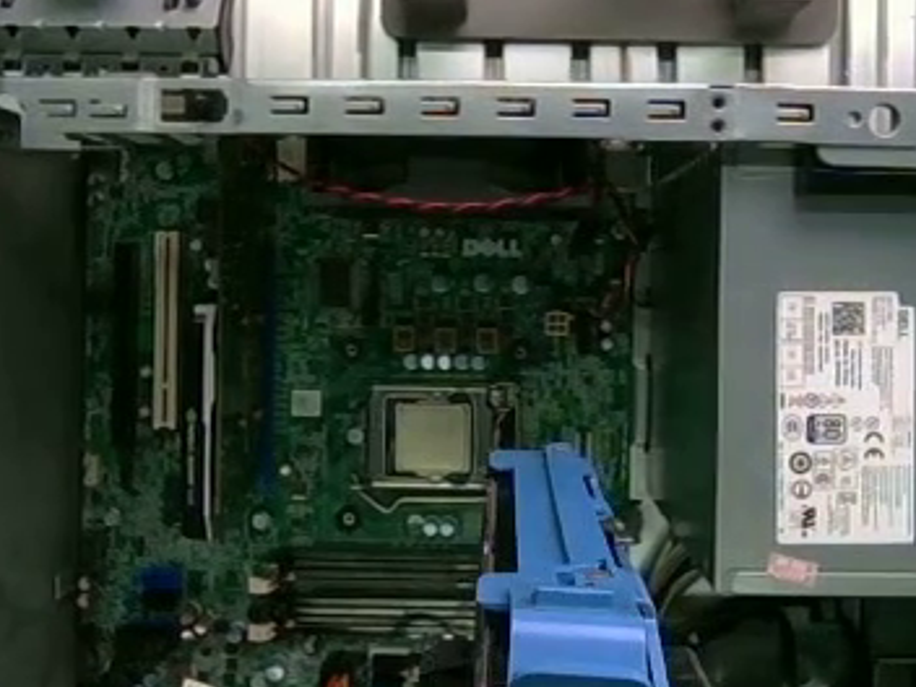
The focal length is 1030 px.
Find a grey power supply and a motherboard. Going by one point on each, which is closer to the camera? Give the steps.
Grey power supply: pixel (844, 407), depth ≈ 31.4 cm
Motherboard: pixel (373, 347), depth ≈ 45.4 cm
Compare the depths: 31.4 < 45.4
Answer: grey power supply
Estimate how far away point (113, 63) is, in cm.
34.6
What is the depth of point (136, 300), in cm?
45.2
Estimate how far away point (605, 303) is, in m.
0.45
